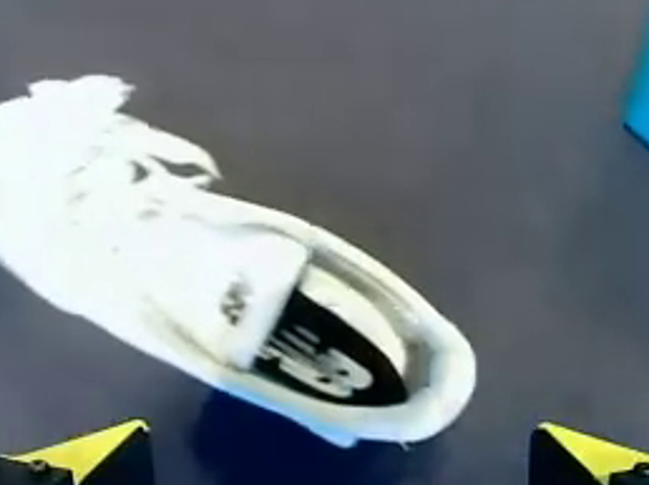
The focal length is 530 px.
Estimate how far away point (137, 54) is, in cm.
30.2
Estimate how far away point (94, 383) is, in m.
0.27
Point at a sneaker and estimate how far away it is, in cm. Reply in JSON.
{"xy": [187, 255], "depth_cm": 20.3}
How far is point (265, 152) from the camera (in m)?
0.30
